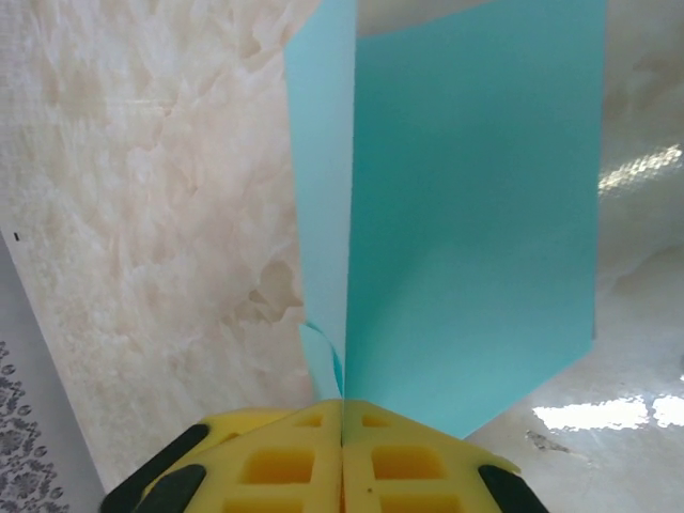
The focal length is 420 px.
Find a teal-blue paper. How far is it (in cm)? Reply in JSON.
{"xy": [478, 100], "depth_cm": 12.1}
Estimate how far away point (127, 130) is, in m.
0.259
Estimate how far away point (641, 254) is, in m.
0.107
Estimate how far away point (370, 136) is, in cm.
14.8
